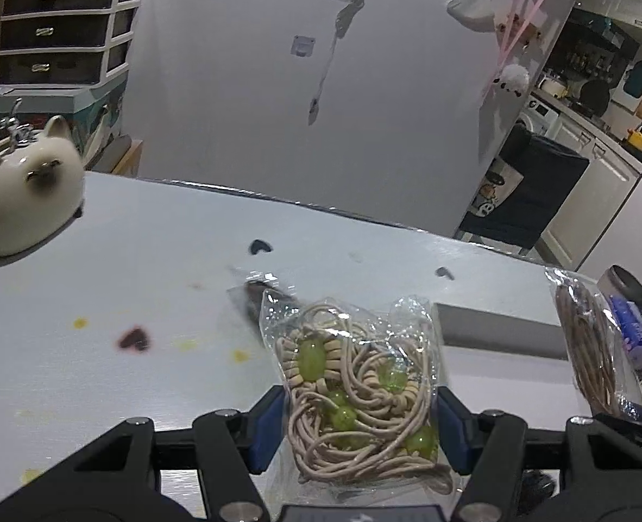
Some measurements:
If I drew a straight line from the point at [71, 102] to the white table at [90, 366], how long would it be? Answer 'None' if you can't see it. ~28.4 inches
